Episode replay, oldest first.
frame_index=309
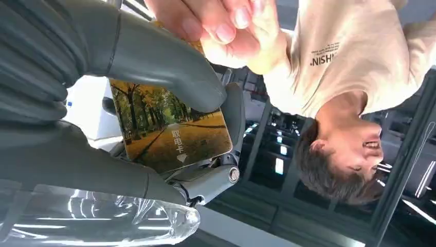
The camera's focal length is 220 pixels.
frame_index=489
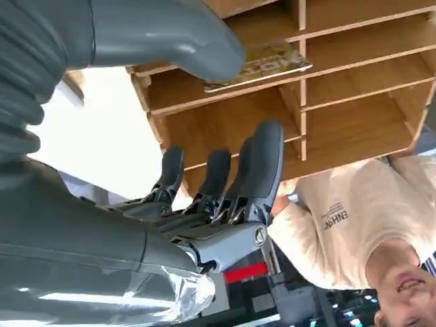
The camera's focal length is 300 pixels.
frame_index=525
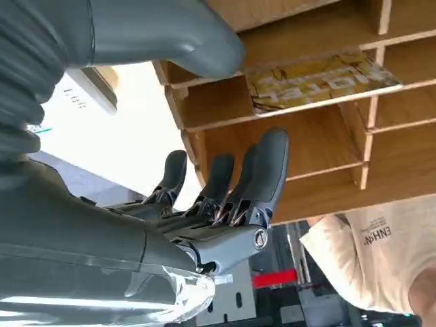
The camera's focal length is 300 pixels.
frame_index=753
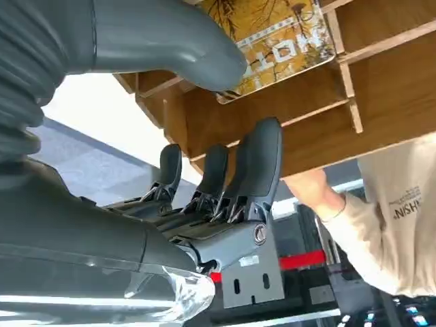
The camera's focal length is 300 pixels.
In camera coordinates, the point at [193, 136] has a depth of 20 centimetres.
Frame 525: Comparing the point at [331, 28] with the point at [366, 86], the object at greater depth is the point at [331, 28].
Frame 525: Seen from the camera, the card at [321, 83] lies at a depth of 12 centimetres.
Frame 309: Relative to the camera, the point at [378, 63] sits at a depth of 61 centimetres.
